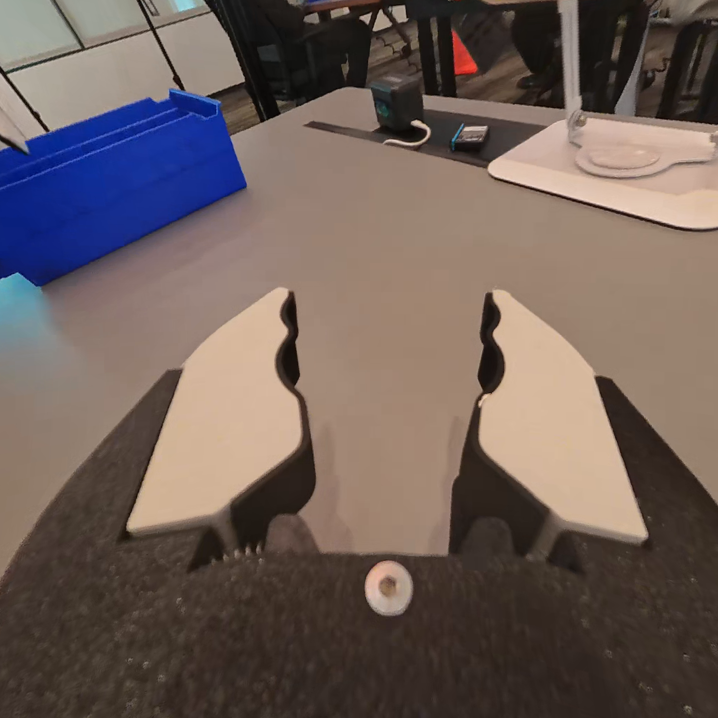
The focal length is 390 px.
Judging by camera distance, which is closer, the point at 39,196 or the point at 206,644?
the point at 206,644

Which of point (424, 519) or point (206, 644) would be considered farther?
point (424, 519)

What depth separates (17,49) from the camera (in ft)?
11.436

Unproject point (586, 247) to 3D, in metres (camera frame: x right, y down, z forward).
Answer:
(0.181, -0.090, 0.283)

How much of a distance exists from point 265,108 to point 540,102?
1.935 meters

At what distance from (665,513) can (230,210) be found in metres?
0.515

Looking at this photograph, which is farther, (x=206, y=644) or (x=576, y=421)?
(x=576, y=421)

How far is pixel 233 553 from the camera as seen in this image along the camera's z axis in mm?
70

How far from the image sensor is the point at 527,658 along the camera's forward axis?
0.046m

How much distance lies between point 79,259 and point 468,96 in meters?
3.144

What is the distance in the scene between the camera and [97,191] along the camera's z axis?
42.5 cm

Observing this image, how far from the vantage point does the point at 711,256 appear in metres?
0.246

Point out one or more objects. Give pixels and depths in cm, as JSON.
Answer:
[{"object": "grey table", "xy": [380, 238], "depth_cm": 36.2}, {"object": "box", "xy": [99, 188], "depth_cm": 42.5}]

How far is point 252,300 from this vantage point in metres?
0.347

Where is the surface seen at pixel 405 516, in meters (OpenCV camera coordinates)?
(0.025, 0.075, 0.198)

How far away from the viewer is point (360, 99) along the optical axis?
67.5cm

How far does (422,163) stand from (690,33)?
64.81 inches

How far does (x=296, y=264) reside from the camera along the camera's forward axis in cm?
36.8
